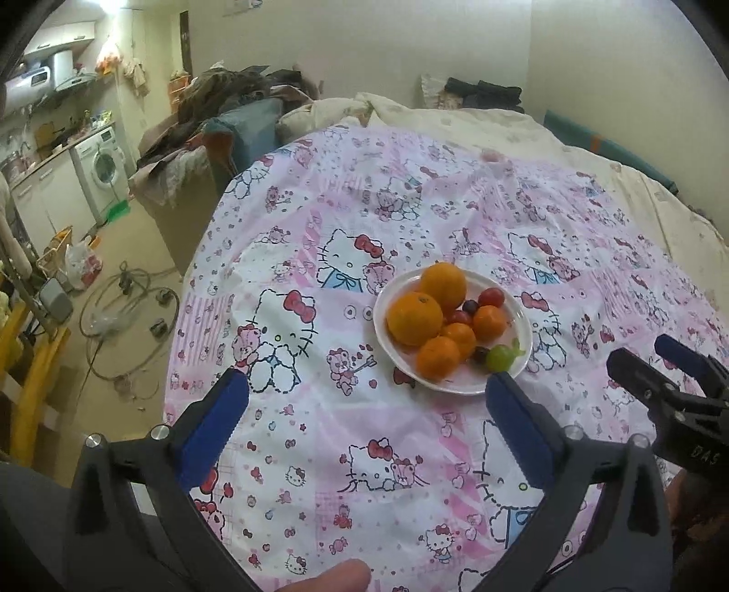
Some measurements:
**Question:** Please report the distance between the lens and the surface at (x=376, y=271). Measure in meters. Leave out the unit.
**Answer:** 0.389

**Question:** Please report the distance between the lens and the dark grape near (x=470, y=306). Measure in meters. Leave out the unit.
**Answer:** 0.347

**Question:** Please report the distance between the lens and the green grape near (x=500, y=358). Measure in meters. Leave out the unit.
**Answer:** 0.271

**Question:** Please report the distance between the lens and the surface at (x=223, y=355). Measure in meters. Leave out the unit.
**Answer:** 0.280

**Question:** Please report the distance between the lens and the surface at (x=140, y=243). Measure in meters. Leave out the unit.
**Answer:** 1.317

